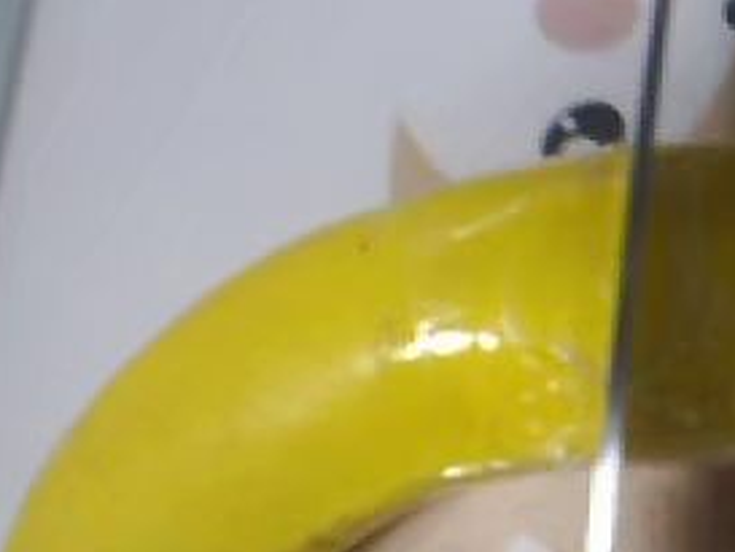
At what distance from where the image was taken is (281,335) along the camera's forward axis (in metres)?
0.14

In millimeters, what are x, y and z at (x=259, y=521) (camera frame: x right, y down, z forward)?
(-12, 27, 147)

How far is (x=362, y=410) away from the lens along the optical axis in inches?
5.45

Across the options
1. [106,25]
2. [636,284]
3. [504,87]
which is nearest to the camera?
[636,284]

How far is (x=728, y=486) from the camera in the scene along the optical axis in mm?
156

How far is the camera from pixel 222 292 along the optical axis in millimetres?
145

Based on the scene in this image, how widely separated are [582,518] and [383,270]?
0.151 ft

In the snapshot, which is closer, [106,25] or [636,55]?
[636,55]

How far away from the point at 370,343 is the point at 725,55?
0.204 feet

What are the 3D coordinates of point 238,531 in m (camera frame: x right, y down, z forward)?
(-0.014, 0.028, 0.147)

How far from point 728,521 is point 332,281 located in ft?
0.19

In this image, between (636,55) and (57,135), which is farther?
(57,135)

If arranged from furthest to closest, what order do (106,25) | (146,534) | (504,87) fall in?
(106,25) → (504,87) → (146,534)

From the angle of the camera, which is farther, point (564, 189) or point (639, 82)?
point (639, 82)

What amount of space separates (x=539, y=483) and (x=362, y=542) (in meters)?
0.03

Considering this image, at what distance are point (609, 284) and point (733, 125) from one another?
44 mm

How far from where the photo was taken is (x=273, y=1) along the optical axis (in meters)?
0.19

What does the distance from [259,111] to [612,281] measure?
72 mm

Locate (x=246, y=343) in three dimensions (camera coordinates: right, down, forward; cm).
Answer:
(-1.3, 0.7, 14.3)

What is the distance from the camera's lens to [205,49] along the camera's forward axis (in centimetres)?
18.9

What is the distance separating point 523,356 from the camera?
0.430 feet

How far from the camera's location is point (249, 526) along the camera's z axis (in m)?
0.15

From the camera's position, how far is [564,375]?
5.10 inches
